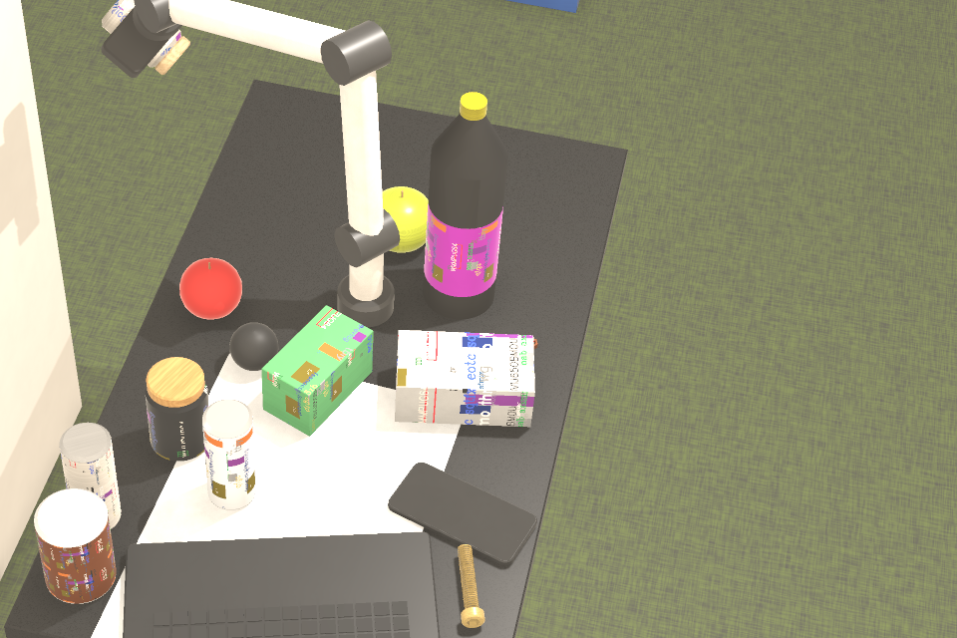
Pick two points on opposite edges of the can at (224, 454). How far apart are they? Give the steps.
Real size: about 5.0 cm
Edge pixels: (205, 456), (253, 453)
Apparent size = sqrt((253 - 205)^2 + (456 - 453)^2) = 48 px
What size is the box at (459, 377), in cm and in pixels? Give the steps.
Real size: about 15.5 cm
Edge pixels: (397, 375), (533, 381)
Apparent size = sqrt((533 - 397)^2 + (381 - 375)^2) = 136 px
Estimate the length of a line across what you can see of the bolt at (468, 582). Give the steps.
Real size: about 9.4 cm
Edge pixels: (463, 544), (474, 627)
Apparent size = sqrt((474 - 463)^2 + (627 - 544)^2) = 84 px
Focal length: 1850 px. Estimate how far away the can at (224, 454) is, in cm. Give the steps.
Depth = focal length * real size / apparent size = 1850 * 5.0 / 48 = 192.7 cm
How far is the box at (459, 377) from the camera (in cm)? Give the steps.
Depth = focal length * real size / apparent size = 1850 * 15.5 / 136 = 210.8 cm
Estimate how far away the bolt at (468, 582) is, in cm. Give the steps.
Depth = focal length * real size / apparent size = 1850 * 9.4 / 84 = 207.0 cm
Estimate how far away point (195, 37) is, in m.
3.832
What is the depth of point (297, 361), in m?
2.085
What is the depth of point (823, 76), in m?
3.873
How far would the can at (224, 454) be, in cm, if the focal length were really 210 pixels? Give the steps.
Depth = focal length * real size / apparent size = 210 * 5.0 / 48 = 21.9 cm
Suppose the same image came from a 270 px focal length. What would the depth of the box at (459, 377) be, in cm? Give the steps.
Depth = focal length * real size / apparent size = 270 * 15.5 / 136 = 30.8 cm
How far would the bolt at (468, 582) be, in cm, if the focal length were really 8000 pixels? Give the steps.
Depth = focal length * real size / apparent size = 8000 * 9.4 / 84 = 895.2 cm
